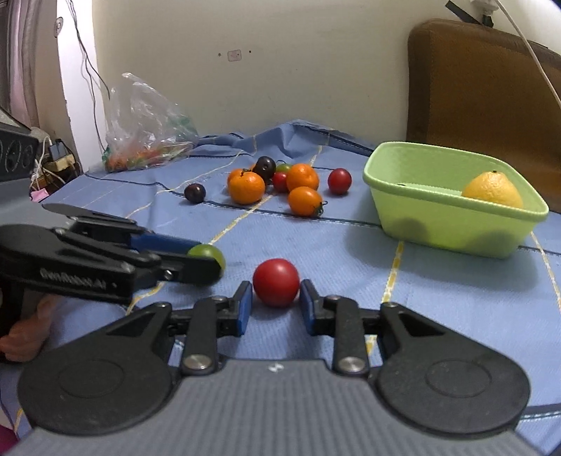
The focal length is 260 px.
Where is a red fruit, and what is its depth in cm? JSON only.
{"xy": [275, 277], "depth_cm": 13.8}
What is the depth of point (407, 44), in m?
0.323
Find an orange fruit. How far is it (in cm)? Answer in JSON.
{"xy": [301, 174], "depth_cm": 27.9}
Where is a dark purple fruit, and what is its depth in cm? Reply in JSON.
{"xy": [195, 193], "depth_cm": 30.7}
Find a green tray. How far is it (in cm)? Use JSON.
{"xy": [412, 176], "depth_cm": 29.6}
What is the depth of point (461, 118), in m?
0.329
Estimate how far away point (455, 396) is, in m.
0.035
